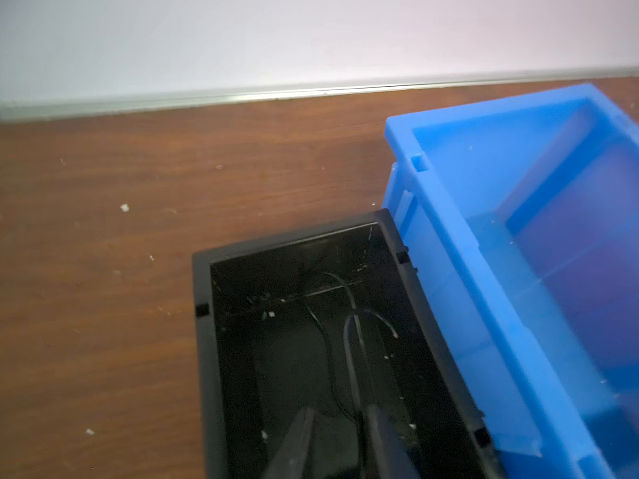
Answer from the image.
forward fingertip travel left to the blue bin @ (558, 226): 142 mm.
the blue bin left/right of gripper: Right.
